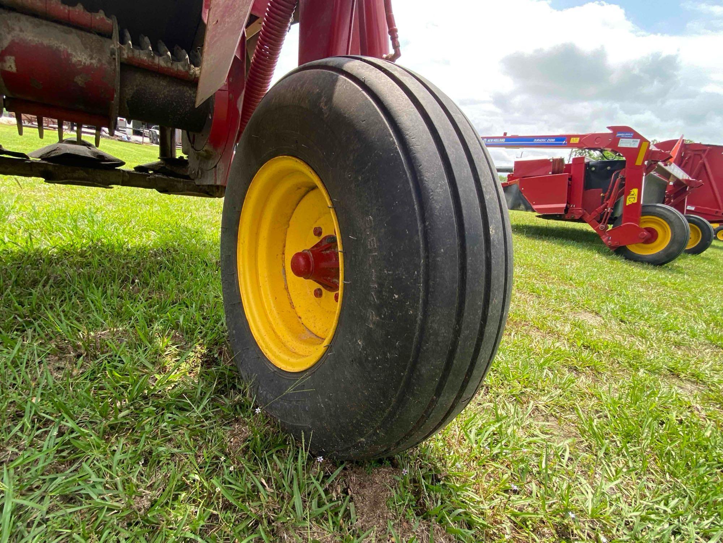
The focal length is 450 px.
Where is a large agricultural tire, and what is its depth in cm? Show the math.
Position in the image: (386, 257)
Opposite edges: (357, 57), (374, 457)
Apparent size = √((374 - 357)² + (457 - 57)²) = 400 px
Physical size ≈ 66.5 cm
Distance from the camera = focal length · physical size / apparent size = 450 · 66.5 / 400 = 74.8 cm
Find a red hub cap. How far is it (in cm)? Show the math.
Position in the image: (319, 263)
Opposite edges: (300, 250), (338, 278)
Apparent size = √((338 - 300)² + (278 - 250)²) = 47 px
Physical size ≈ 10.2 cm
Distance from the camera = focal length · physical size / apparent size = 450 · 10.2 / 47 = 97.7 cm
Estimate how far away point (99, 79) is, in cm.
103.2
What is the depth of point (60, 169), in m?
1.27
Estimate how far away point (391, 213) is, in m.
0.70
